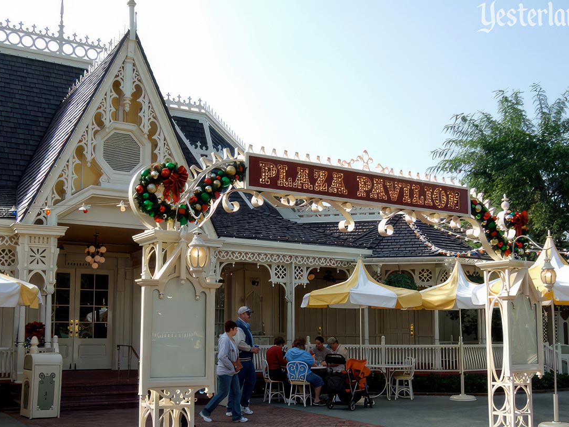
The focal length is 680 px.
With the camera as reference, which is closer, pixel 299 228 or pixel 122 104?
pixel 122 104

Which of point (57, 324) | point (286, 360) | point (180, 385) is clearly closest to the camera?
point (180, 385)

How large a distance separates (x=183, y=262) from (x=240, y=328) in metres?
4.36

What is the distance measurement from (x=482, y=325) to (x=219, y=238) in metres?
8.15

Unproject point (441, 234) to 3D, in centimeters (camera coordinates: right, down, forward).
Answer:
(456, 61, 1973)

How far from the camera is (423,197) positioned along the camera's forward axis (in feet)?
32.7

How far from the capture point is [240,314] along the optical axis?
1205cm

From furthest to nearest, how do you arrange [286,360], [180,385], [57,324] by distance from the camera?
[57,324], [286,360], [180,385]

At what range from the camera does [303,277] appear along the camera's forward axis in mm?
16981

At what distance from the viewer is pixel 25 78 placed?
17979mm

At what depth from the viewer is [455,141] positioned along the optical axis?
23855 mm

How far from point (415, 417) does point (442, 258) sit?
6.35m

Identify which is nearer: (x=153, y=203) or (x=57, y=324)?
(x=153, y=203)

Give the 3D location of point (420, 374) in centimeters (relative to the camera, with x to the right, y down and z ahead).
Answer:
(330, 389, 1646)

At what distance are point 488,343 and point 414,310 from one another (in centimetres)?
948

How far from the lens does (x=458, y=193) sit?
10.3 metres

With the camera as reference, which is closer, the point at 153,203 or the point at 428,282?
the point at 153,203

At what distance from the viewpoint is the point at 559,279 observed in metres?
11.6

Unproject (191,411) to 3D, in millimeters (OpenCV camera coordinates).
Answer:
(-1061, 2257, 7723)

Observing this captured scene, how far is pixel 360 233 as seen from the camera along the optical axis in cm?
1953

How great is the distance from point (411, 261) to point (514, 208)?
602 cm

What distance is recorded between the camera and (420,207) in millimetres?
9876

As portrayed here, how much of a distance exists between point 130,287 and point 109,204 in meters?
3.93
